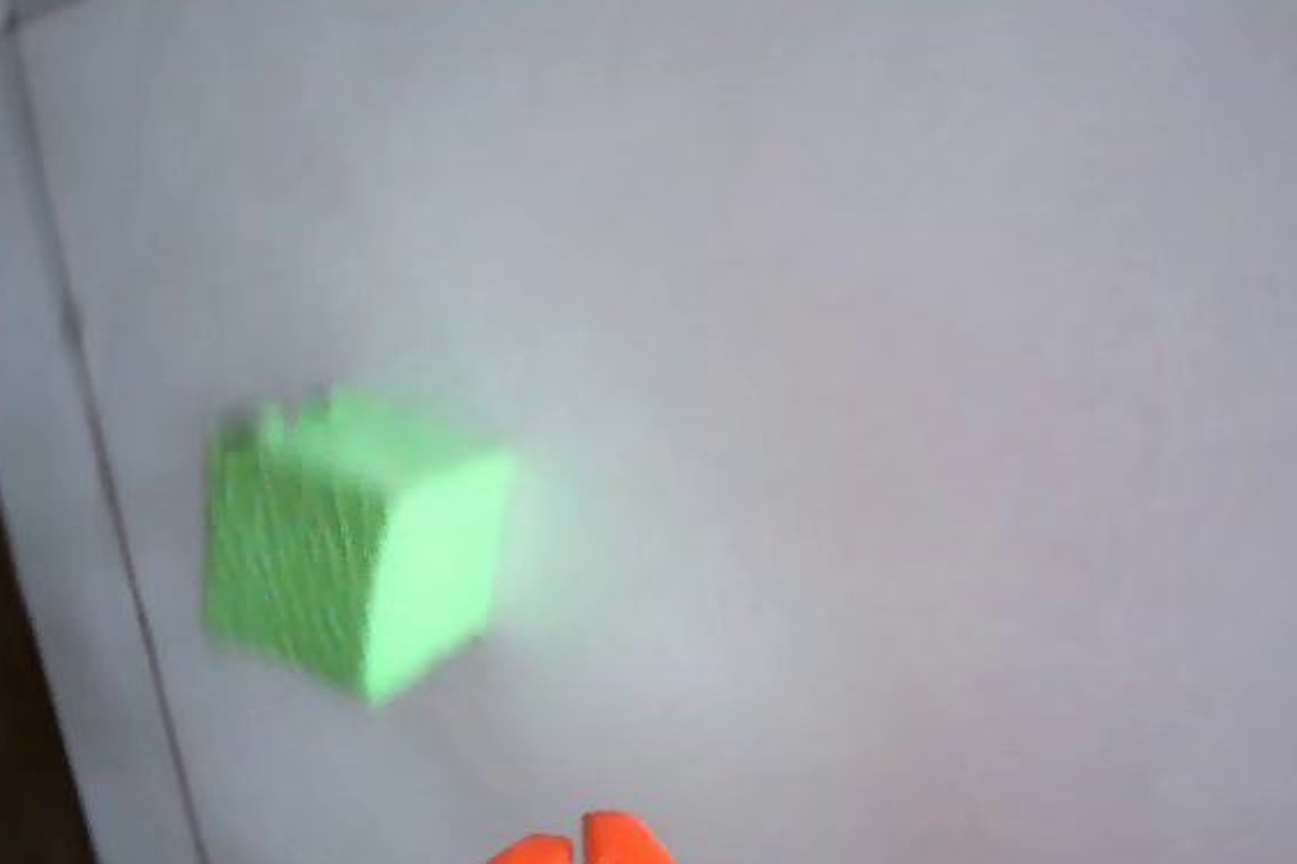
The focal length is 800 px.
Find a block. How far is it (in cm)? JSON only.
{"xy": [353, 540], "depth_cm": 9.5}
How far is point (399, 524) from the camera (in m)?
0.095
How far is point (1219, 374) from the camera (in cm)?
6.9
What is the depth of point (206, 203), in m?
0.134
